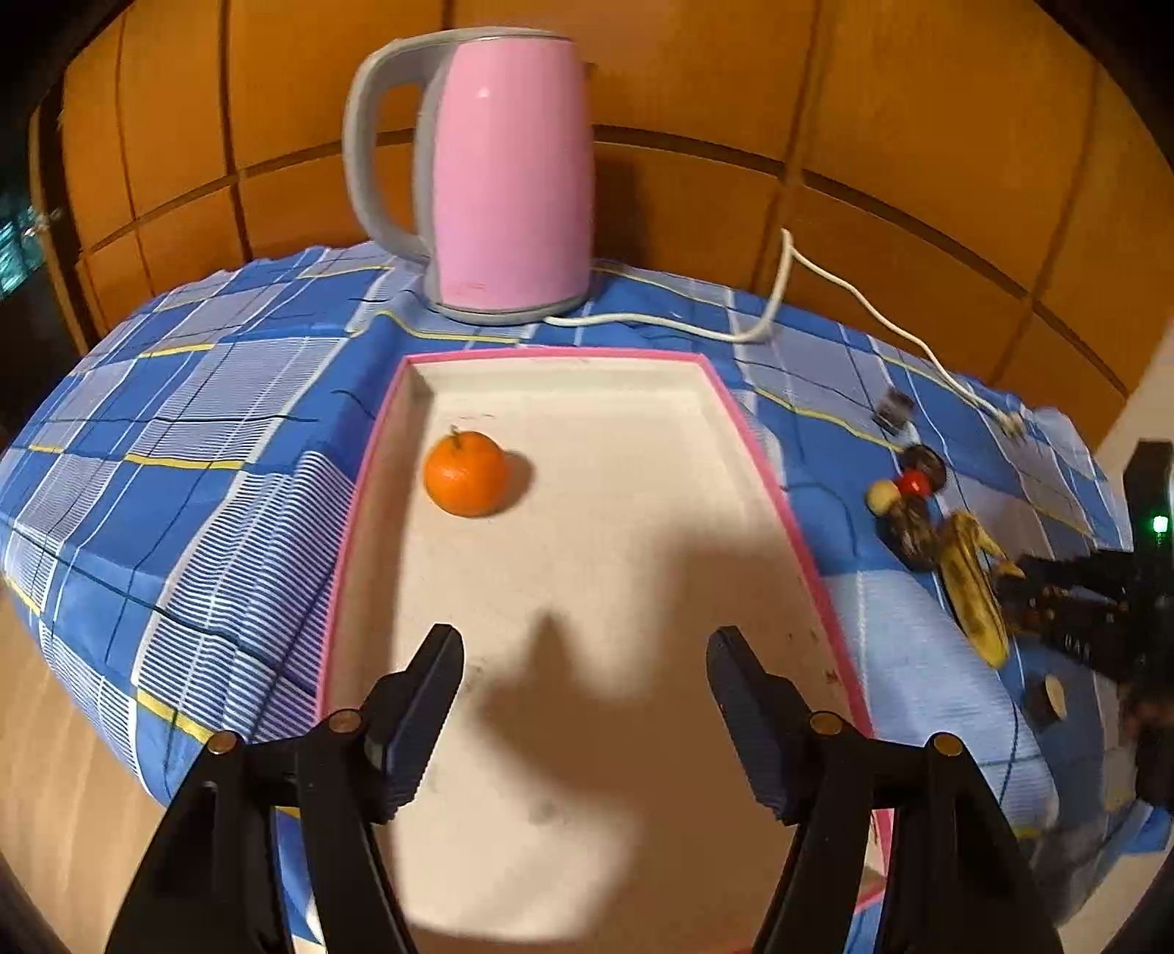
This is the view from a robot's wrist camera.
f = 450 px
How wide must the gripper open to fit around the orange tangerine at pixel <464, 472>, in mm? Answer in a sentence.
=> The span of the orange tangerine at pixel <464, 472> from edge to edge is 38 mm.
What's the depth of the pink kettle at pixel <507, 183> in this frame, in mm? Answer in a sentence.
=> The estimated depth of the pink kettle at pixel <507, 183> from the camera is 248 mm.
